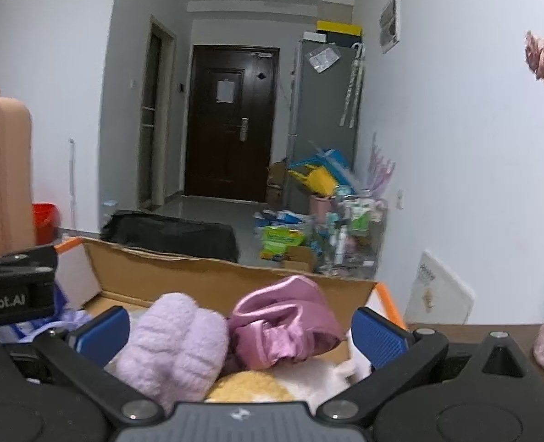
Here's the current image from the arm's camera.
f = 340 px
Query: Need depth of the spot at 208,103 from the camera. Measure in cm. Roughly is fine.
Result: approx. 432 centimeters
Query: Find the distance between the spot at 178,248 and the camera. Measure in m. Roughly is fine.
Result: approx. 1.05 meters
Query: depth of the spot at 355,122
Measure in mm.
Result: approx. 2673 millimeters
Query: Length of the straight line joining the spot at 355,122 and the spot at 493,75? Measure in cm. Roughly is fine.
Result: approx. 193 centimeters
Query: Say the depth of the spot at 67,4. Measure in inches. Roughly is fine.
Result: approx. 79 inches
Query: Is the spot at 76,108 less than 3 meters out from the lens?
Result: yes
